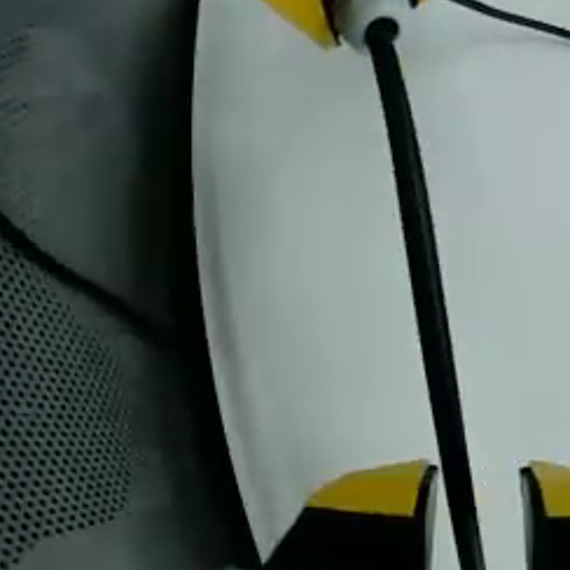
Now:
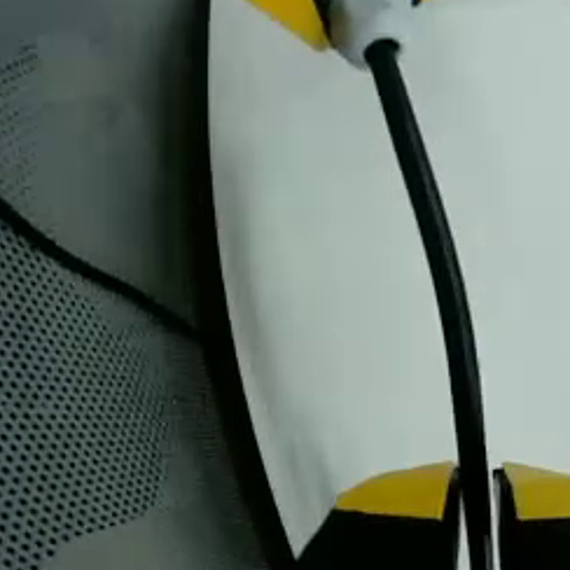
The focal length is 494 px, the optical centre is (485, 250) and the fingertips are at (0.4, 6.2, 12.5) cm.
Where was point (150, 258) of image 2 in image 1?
[126, 260]
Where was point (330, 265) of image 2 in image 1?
[308, 273]
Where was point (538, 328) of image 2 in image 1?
[511, 338]
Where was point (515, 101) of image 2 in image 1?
[499, 126]
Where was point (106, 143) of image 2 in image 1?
[88, 142]
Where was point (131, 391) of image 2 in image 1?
[104, 392]
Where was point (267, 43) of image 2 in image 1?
[258, 48]
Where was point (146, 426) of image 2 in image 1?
[116, 428]
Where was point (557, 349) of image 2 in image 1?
[528, 360]
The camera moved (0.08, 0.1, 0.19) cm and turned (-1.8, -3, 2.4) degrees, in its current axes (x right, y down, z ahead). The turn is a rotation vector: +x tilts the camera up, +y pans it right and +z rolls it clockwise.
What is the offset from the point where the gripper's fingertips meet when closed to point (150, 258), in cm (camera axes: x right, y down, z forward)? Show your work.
Match in image 1: (126, 260)
Lens distortion: too large to triangulate
Depth by eye ≈ 16.2 cm
Right of the camera ≈ -13.2 cm
Down from the camera ≈ 0.3 cm
From the fingertips = (right, down, depth) − fingertips = (-13.2, 0.3, 16.2) − (0.4, 6.2, 12.5) = (-13.6, -5.9, 3.7) cm
Would closing now pinch that exact spot? no
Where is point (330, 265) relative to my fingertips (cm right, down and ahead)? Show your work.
Match in image 1: (308, 273)
Lens distortion: small
With the camera's turn undone = (308, 273) rotated by (1.8, 3, -2.4) degrees = (338, 264)
Shift in x = 338 − 330 = 8 px, too small to triangulate
Depth by eye ≈ 19.6 cm
Right of the camera ≈ -6.4 cm
Down from the camera ≈ 0.6 cm
From the fingertips = (right, down, depth) − fingertips = (-6.4, 0.6, 19.6) − (0.4, 6.2, 12.5) = (-6.8, -5.6, 7.1) cm
Would closing now pinch that exact spot? no
